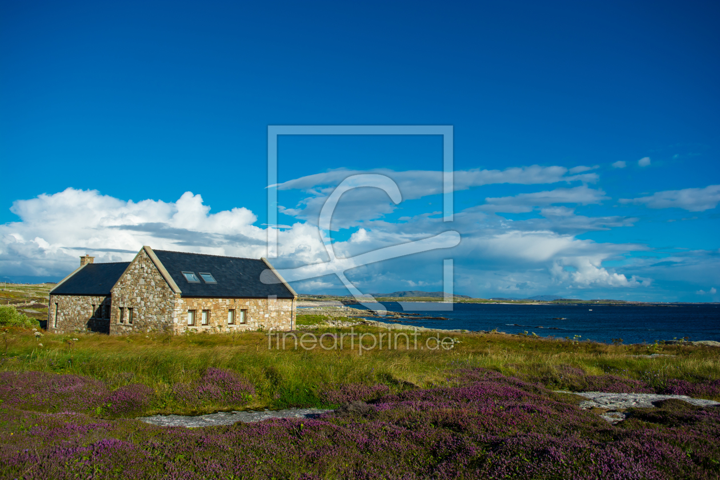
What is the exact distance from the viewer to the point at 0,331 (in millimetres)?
23094

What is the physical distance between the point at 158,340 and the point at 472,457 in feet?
76.7

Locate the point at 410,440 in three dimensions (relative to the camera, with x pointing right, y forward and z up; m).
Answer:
(0.78, 6.27, -3.08)

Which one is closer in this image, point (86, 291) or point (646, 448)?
point (646, 448)

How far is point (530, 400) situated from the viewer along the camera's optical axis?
8.84m

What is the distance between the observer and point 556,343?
107ft

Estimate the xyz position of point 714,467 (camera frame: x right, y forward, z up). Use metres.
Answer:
(4.42, 5.10, -2.84)

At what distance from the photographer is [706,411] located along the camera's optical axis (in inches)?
310

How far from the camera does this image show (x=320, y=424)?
6.83m

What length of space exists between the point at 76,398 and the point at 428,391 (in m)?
7.76

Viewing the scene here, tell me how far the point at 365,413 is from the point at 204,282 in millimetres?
26838

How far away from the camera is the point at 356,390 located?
10.1 m

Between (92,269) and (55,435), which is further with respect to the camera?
(92,269)

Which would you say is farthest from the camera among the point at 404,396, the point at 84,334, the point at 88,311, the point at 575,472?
the point at 88,311

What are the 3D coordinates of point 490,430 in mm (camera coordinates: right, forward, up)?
(2131, 6691, -3114)

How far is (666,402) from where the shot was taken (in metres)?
8.89

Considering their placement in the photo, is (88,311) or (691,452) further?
(88,311)

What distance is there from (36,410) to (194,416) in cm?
310

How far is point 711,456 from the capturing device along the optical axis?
5.34 m

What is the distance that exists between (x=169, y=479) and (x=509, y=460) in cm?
423

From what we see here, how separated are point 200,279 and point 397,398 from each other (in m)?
26.2

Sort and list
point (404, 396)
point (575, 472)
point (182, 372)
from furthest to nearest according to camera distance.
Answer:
point (182, 372) > point (404, 396) > point (575, 472)

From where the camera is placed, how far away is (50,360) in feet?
39.8
